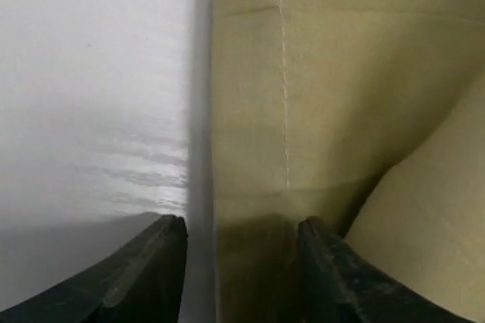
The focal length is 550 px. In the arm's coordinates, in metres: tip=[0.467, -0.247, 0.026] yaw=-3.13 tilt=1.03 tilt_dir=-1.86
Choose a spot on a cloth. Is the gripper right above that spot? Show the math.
Cloth: pixel (450, 80)
Spot straight below the gripper: (236, 227)
Offset right in the image ≈ 0.060 m
Offset up in the image ≈ 0.042 m
Image right, in the arm's axes = (cos(yaw), sin(yaw)) = (cos(-3.13), sin(-3.13)) = (-1.000, -0.012)
Image up, in the arm's axes = (-sin(yaw), cos(yaw)) = (0.012, -1.000)
Move = offset right · image right + offset up · image up = 0.060 · (-1.000, -0.012) + 0.042 · (0.012, -1.000) = (-0.059, -0.043) m
Target = tip + move = (0.467, -0.247) + (-0.059, -0.043) = (0.408, -0.290) m
Length of the move = √((-0.059)² + (-0.043)²) = 0.073 m
Lined up (within 0.02 m)? 0.073 ≥ 0.02, so no
